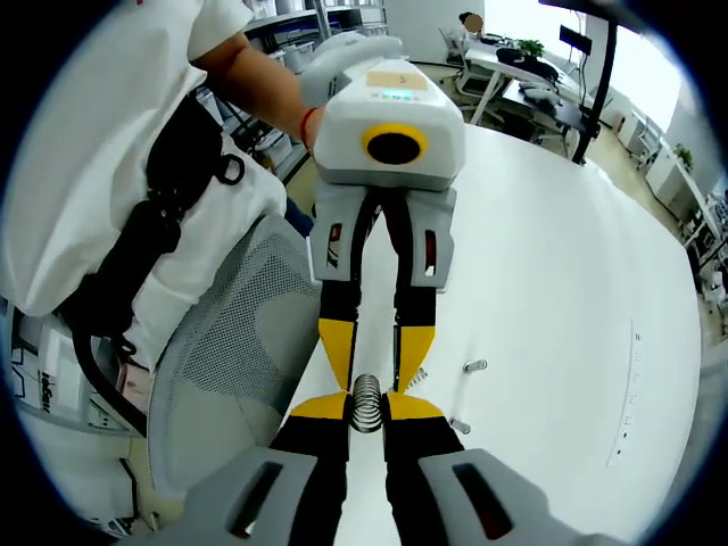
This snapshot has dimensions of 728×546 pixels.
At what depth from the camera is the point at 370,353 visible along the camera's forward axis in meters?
0.317

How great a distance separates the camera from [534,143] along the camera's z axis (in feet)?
5.108

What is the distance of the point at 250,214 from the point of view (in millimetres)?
240

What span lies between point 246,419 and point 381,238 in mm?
357

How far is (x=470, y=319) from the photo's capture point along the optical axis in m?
0.317

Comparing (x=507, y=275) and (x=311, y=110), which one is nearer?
(x=311, y=110)

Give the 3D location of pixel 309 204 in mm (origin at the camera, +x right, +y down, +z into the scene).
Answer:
(-389, -523, 1516)

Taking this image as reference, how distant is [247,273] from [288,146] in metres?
1.611

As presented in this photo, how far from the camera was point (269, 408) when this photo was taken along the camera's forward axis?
0.311m

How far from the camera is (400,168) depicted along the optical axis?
0.109m

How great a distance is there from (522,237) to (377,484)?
0.455 m

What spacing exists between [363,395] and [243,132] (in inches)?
67.74

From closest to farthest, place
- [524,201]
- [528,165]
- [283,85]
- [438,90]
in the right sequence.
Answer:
1. [438,90]
2. [283,85]
3. [524,201]
4. [528,165]

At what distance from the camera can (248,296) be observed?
286 mm

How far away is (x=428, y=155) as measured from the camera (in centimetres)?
9.4

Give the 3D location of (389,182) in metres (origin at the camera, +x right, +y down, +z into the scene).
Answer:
(0.012, -0.056, 0.126)

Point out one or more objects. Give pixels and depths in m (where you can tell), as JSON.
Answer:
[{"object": "spring", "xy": [365, 400], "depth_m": 0.109}, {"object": "grey mesh chair", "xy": [221, 341]}]

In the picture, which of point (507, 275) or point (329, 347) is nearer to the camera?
point (329, 347)
